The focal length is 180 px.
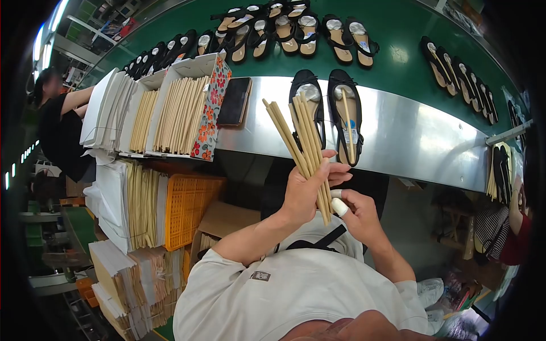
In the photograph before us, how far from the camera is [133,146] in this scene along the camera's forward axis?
532 millimetres

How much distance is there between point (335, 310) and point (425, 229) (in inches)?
51.98

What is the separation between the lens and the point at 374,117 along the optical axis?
51.94 inches

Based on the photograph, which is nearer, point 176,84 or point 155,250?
point 176,84

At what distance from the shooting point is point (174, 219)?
0.772 meters

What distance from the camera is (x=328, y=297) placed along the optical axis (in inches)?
7.63

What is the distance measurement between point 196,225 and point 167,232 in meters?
0.249

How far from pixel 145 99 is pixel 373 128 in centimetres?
159.4

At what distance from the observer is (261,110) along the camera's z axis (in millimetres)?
1518

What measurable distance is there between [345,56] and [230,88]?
1.274 ft

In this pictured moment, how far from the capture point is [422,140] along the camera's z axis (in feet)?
3.534

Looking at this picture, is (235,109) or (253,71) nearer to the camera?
(235,109)

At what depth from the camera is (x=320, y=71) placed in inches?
19.22

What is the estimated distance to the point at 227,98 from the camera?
0.489 metres

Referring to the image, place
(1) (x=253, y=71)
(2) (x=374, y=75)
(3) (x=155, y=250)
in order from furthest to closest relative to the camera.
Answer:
1. (3) (x=155, y=250)
2. (1) (x=253, y=71)
3. (2) (x=374, y=75)

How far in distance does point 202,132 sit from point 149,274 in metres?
0.858

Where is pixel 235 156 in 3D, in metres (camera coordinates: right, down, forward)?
(-0.257, -0.082, 1.250)

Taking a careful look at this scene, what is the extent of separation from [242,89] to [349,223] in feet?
1.475

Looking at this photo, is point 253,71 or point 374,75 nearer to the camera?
point 374,75

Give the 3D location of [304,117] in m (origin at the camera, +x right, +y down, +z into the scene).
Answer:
(0.056, -0.085, 0.283)

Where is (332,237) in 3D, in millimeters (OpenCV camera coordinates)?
(161, 183, 416)

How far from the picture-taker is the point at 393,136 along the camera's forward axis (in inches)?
51.20

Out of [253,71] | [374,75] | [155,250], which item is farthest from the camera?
[155,250]
